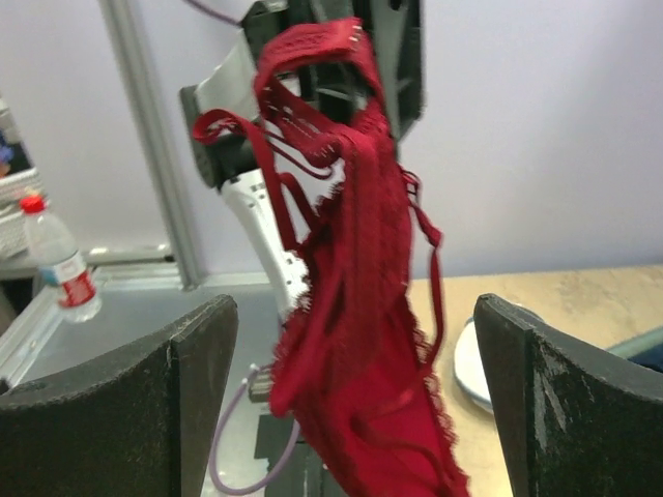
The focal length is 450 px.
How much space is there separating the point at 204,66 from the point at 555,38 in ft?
1.77

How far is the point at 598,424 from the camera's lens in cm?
7.0

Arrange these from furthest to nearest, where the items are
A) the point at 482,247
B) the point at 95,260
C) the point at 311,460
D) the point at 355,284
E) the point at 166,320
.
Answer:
the point at 95,260, the point at 482,247, the point at 166,320, the point at 311,460, the point at 355,284

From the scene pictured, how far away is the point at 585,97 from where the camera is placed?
28.37 inches

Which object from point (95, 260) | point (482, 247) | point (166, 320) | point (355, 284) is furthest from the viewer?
point (95, 260)

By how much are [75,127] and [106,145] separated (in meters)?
0.06

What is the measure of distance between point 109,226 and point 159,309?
26.0cm

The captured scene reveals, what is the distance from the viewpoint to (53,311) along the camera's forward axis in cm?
84.1

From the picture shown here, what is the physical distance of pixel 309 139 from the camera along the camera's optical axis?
18.5 cm

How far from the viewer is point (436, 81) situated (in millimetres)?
710

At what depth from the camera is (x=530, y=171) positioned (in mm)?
789

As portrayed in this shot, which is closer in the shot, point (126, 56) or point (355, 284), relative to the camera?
point (355, 284)

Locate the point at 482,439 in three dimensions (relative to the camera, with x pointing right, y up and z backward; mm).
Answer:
(194, -246, -560)

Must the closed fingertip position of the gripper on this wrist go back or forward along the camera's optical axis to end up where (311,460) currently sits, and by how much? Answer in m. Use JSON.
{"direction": "forward", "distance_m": 0.407}

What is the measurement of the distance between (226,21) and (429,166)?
15.43 inches

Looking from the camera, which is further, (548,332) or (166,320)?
(166,320)

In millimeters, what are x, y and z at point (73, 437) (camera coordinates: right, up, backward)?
(-37, -27, -67)

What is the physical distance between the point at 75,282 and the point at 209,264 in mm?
229

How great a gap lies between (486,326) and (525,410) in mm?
36

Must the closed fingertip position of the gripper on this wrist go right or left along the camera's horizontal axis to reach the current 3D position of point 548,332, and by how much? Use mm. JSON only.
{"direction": "right", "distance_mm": 43}

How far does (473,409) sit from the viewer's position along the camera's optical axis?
0.60 metres

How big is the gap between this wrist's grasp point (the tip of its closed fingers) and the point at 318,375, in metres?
0.04

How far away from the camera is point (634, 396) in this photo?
6.2 centimetres

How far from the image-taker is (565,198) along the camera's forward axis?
0.81 m

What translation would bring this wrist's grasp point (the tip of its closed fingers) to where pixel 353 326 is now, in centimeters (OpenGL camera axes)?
(0.0, -1.1, -1.4)

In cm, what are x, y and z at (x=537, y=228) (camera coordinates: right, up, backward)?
(40.0, 3.9, -84.9)
